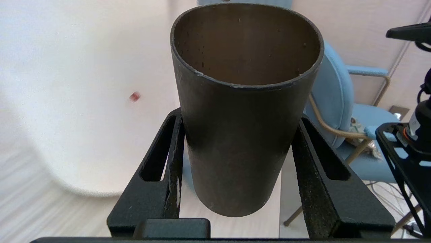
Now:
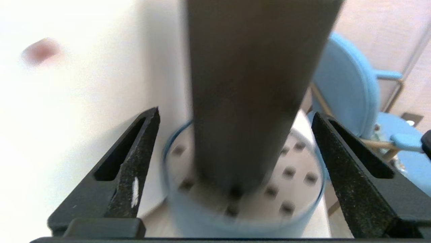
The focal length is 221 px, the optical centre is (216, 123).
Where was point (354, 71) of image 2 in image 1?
[332, 73]
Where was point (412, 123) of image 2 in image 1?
[399, 115]
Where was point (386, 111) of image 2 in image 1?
[374, 105]
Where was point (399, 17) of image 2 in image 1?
[385, 18]
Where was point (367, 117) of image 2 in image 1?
[343, 112]
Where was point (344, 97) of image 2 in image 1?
[326, 94]
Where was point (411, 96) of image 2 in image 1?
[398, 90]
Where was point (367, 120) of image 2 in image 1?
[343, 115]
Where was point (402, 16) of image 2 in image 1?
[388, 17]
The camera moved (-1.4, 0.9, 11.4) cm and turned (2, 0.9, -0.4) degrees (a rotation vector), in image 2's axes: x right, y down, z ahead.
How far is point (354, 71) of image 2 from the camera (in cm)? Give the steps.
Same point in image 1: (332, 73)
Lens distortion: small
With the camera's turn undone = (332, 73) rotated by (-2, -0.9, 0.4) degrees = (327, 82)
Disparity in x = 327 - 354 = -27 px
Pixels from centre = 327 - 216 = 111 px
Depth = (focal length · move right - pixels from centre · move ahead) / disparity = (221 · (-1.4) - 111 · 11.4) / (-27) = (-309.4 - 1265.4) / (-27) = -1574.8 / (-27) = 58.3 cm
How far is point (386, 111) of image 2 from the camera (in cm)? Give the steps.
Same point in image 1: (374, 105)
Lens distortion: small
With the camera's turn undone = (374, 105) rotated by (-2, -0.9, 0.4) degrees = (369, 114)
Disparity in x = 369 - 386 = -17 px
Pixels from centre = 369 - 216 = 153 px
Depth = (focal length · move right - pixels from centre · move ahead) / disparity = (221 · (-1.4) - 153 · 11.4) / (-17) = (-309.4 - 1744.2) / (-17) = -2053.6 / (-17) = 120.8 cm
